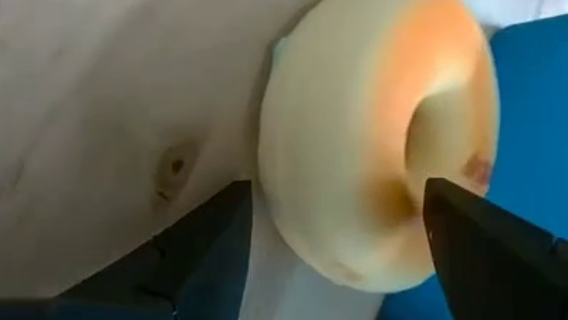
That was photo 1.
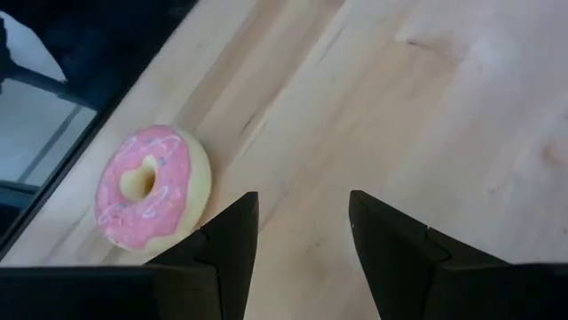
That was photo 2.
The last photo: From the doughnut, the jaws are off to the right as seen in the photo.
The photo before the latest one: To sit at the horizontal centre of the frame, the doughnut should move left.
